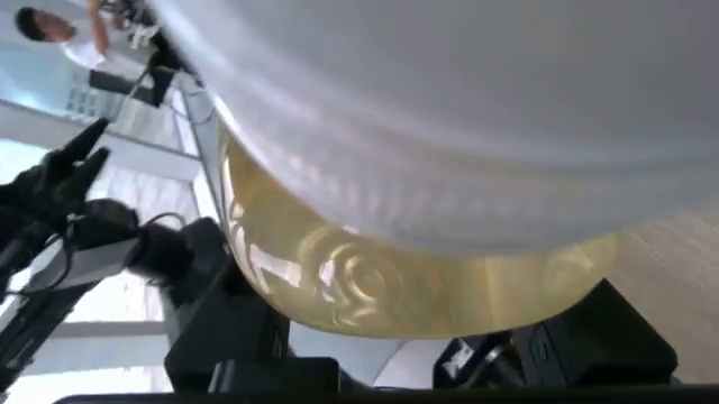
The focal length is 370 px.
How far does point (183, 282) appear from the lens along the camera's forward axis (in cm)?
63.1

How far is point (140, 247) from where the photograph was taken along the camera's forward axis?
58.1 cm

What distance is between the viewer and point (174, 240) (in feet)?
2.065
